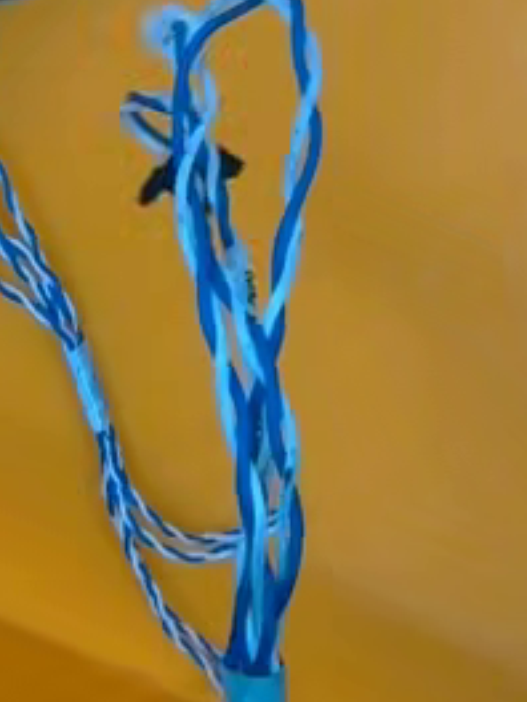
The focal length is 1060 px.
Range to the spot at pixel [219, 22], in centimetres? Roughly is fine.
Around 20 centimetres
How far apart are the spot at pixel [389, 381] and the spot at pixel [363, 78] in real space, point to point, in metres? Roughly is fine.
Around 0.07 metres
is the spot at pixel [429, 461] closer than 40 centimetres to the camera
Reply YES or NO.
YES
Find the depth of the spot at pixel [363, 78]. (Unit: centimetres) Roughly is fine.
Around 21 centimetres
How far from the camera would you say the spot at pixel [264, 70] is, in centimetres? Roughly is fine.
Around 21 centimetres
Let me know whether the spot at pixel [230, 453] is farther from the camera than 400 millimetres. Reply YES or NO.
NO
